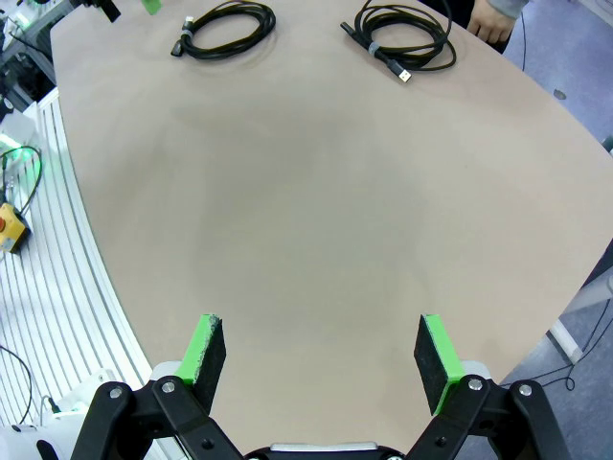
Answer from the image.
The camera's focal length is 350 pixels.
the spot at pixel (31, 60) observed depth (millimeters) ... 1622
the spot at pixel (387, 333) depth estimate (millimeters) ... 301
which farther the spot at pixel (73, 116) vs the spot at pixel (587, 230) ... spot at pixel (73, 116)
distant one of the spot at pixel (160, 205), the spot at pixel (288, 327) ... spot at pixel (160, 205)
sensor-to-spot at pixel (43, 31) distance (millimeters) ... 1284
